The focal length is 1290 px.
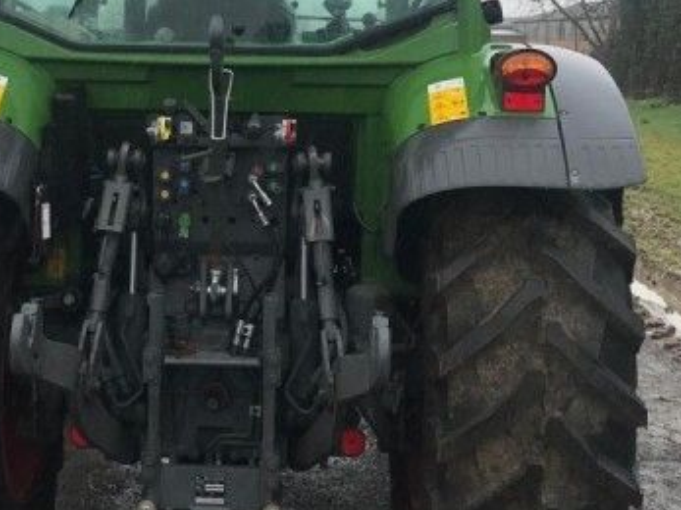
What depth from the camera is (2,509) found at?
340cm

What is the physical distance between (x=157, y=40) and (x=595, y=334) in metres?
1.46

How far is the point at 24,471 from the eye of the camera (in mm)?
3651

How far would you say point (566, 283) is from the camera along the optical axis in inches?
124

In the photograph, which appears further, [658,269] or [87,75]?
[658,269]

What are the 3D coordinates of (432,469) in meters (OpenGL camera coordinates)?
(0.22, -0.52, -3.21)

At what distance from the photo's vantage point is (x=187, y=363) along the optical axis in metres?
3.23

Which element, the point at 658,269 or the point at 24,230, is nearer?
the point at 24,230

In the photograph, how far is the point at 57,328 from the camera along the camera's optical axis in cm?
361

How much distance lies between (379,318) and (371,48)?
0.83 meters

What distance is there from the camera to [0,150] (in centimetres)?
312

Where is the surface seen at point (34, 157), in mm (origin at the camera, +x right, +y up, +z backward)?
(-799, 252, -3297)

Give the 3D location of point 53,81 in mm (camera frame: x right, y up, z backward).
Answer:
(-810, 490, -3564)

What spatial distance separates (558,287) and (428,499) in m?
0.61

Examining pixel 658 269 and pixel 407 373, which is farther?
pixel 658 269

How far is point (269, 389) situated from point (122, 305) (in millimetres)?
524

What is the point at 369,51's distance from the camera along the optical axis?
3.61 meters

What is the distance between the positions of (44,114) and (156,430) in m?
0.94

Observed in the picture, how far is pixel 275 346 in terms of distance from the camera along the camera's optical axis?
3.22 meters

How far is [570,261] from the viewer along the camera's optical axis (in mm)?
3185

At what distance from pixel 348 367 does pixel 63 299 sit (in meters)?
0.98
